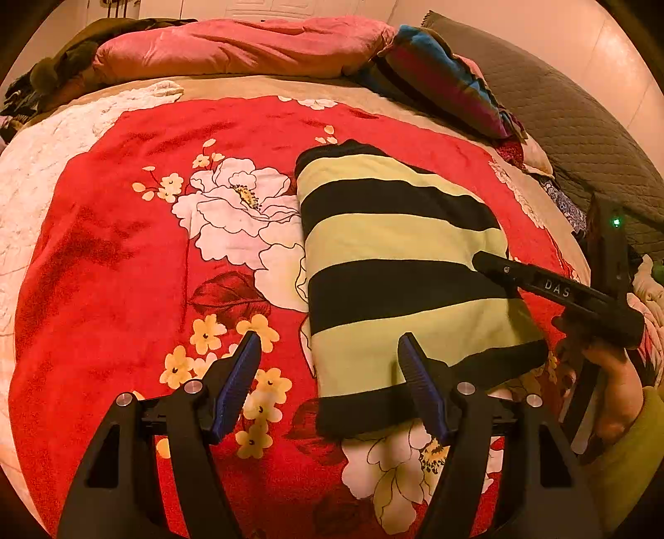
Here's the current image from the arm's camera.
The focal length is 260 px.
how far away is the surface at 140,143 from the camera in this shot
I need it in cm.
22.4 centimetres
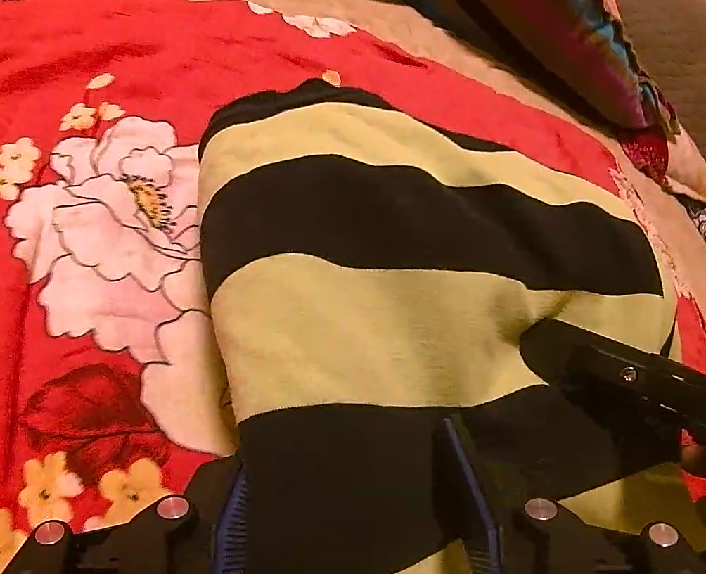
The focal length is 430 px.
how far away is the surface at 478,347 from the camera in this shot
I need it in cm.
13.0 centimetres
